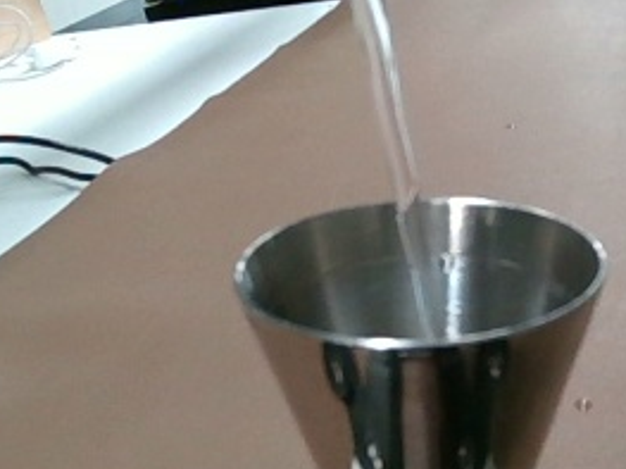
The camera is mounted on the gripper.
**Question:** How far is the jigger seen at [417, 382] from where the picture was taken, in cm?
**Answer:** I'd say 10.0 cm.

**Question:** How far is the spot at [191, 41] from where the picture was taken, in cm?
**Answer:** I'd say 128.8 cm.

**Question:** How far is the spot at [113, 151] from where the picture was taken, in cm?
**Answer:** I'd say 86.2 cm.

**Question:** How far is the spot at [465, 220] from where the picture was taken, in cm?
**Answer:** I'd say 13.4 cm.

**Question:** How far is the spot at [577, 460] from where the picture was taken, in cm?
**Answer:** I'd say 32.4 cm.

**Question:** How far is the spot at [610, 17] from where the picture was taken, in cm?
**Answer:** I'd say 92.6 cm.

